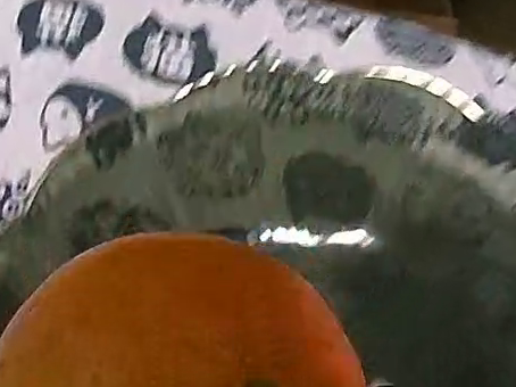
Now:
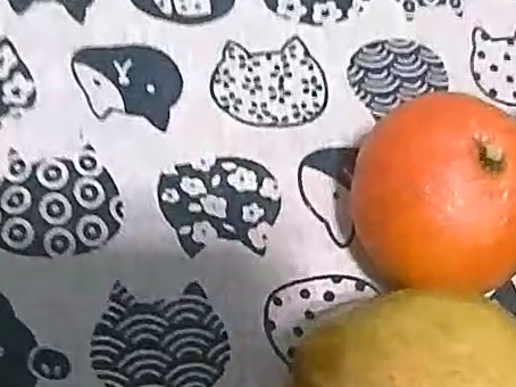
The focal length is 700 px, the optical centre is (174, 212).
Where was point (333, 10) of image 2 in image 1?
out of view
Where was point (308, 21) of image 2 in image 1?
out of view
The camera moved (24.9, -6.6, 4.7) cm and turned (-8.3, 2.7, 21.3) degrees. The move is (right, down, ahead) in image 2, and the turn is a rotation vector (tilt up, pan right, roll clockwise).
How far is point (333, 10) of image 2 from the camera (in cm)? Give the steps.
Match in image 1: out of view, so can't triangulate
Depth by eye ≈ 25.0 cm
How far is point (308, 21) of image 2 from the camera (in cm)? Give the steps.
Match in image 1: out of view, so can't triangulate
Depth by eye ≈ 25.0 cm
